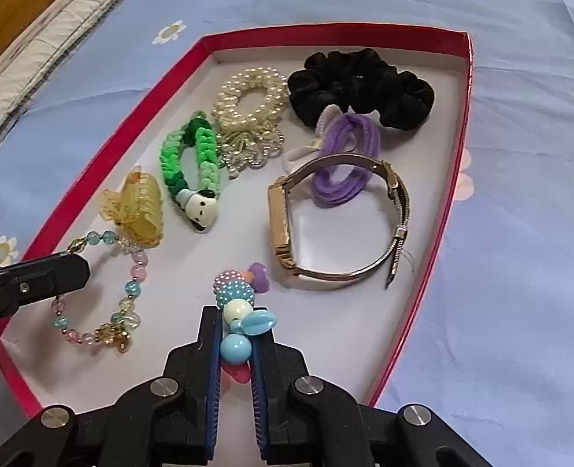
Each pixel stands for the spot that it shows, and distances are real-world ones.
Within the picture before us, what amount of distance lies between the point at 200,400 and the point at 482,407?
0.334ft

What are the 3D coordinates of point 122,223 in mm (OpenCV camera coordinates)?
(-92, -5, 185)

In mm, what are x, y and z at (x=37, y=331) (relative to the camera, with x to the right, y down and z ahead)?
(-158, 66, 183)

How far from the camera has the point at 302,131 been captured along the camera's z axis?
0.663 feet

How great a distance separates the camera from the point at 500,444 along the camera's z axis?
0.096 meters

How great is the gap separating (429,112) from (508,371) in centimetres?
13.0

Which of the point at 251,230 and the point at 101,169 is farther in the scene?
the point at 101,169

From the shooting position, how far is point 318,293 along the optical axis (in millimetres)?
150

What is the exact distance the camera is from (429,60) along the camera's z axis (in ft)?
0.634

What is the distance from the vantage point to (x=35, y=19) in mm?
642

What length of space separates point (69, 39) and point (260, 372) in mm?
668

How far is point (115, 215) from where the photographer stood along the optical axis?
183 millimetres

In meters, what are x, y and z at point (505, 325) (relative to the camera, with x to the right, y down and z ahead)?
(0.088, 0.036, 0.118)

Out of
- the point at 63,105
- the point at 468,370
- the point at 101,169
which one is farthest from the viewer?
the point at 63,105

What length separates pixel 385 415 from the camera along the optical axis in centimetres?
7.4

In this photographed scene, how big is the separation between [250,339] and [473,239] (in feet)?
0.338

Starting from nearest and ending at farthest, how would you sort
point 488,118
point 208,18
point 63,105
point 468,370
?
1. point 468,370
2. point 488,118
3. point 208,18
4. point 63,105

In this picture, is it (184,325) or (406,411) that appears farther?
(184,325)

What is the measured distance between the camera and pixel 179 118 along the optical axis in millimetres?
252

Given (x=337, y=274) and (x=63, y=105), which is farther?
(x=63, y=105)

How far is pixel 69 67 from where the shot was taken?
0.439 meters

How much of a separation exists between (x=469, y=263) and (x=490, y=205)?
0.031 meters

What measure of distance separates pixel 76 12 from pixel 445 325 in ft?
2.411
